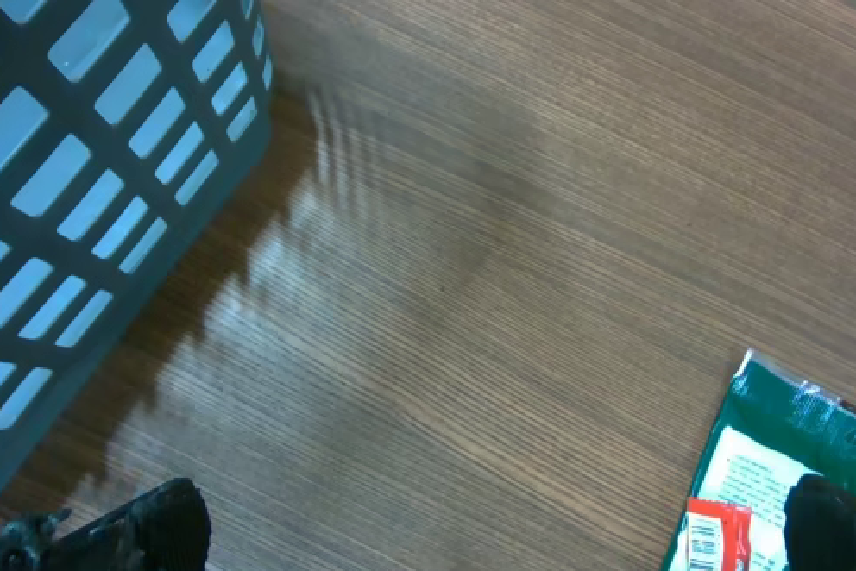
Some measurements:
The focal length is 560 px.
If someone wants the gripper to back off from the green package, which way, right or left, should they move it in the camera's view?
[A] right [B] left
Answer: B
After turning this image 90 degrees to the left, is the green package in the top or bottom half?
[A] bottom [B] top
Answer: B
Reading the image from its top edge downward, does the red packet at <718, 551> come before the green package?
[A] yes [B] no
Answer: B
